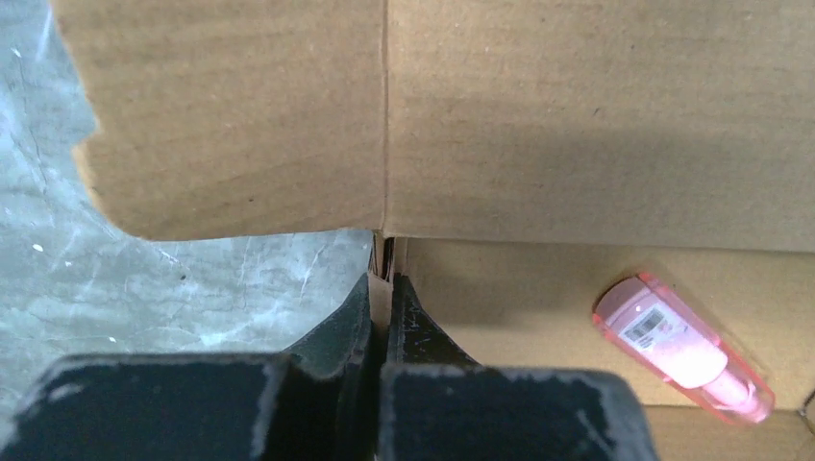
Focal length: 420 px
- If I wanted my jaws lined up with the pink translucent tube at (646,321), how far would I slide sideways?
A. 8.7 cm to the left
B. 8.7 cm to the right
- B
